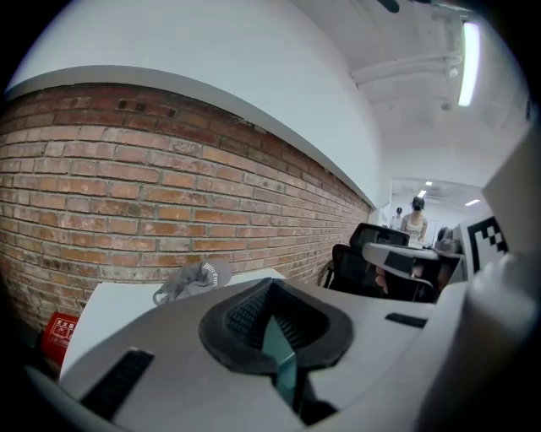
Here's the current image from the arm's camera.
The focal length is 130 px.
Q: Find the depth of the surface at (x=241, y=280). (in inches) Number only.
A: 21.1
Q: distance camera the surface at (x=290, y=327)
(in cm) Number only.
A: 7.4
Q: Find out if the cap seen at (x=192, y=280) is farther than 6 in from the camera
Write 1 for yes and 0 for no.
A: 1
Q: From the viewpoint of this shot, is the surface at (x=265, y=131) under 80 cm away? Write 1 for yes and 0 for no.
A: 1
